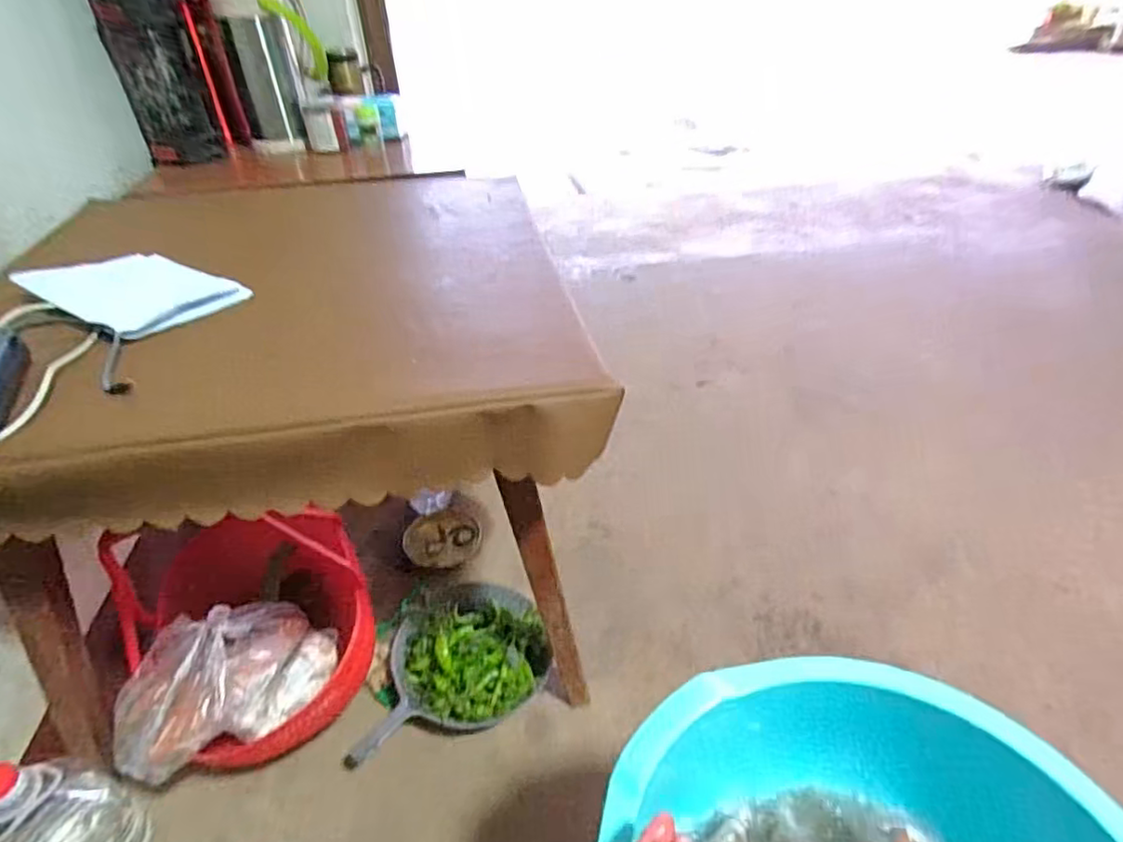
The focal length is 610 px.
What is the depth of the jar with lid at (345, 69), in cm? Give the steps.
Edges: (345, 49), (345, 95)
Actual span ≈ 10.6 cm
Span in pixels = 95 - 49 = 46 px
Depth = focal length × actual span / span in pixels = 610 × 10.6 / 46 = 140.6 cm
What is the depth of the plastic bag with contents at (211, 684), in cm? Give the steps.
Edges: (114, 722), (337, 636)
Actual span ≈ 32.1 cm
Span in pixels = √((337 - 114)² + (722 - 636)²) = 239 px
Depth = focal length × actual span / span in pixels = 610 × 32.1 / 239 = 81.9 cm
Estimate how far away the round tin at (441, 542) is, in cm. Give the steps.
Edges: (401, 538), (482, 538)
Actual span ≈ 15.7 cm
Span in pixels = 482 - 401 = 81 px
Depth = focal length × actual span / span in pixels = 610 × 15.7 / 81 = 118.2 cm
